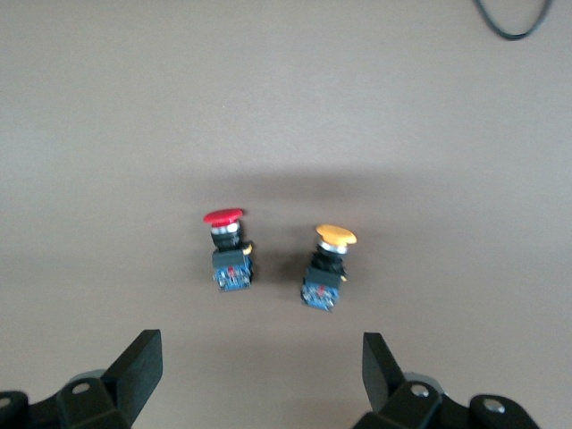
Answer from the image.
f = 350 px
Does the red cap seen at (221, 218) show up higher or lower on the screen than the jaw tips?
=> higher
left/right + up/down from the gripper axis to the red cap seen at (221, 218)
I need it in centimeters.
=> 5 centimeters left, 4 centimeters up
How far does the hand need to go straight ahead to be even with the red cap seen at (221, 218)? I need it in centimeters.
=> 17 centimeters
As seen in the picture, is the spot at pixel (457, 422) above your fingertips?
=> no
